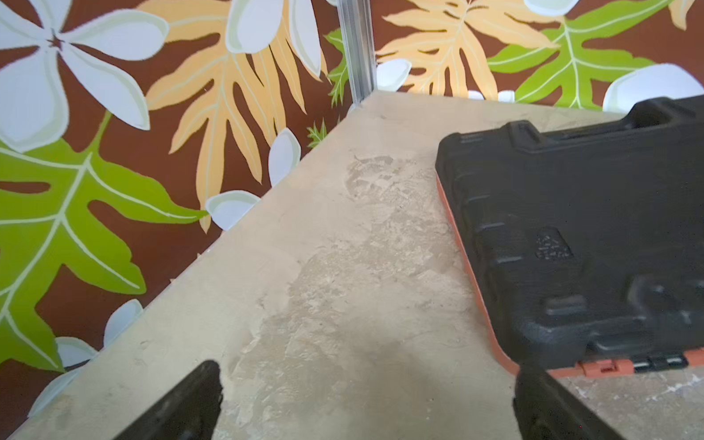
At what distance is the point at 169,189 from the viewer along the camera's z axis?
316 millimetres

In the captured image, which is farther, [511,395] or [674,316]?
[511,395]

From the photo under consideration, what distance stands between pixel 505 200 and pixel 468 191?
2.6cm

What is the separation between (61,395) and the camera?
0.765 ft

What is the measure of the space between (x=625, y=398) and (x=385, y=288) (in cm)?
15.5

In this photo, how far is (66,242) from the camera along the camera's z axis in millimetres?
259

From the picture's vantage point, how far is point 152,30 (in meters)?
0.268

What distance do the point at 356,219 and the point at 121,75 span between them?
23.1cm

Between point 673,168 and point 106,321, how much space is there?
478 mm

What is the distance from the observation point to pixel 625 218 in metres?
0.173

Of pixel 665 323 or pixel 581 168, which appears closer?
pixel 665 323

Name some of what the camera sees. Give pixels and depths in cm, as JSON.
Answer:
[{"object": "black case", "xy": [625, 232], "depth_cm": 16.6}]

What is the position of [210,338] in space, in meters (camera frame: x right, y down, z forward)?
(-0.108, 0.085, 0.241)

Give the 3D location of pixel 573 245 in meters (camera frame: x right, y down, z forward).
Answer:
(0.129, 0.014, 0.167)

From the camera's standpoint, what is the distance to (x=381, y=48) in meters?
0.499

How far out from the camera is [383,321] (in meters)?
0.222

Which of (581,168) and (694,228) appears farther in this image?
(581,168)

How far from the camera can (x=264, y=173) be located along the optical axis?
1.368 ft
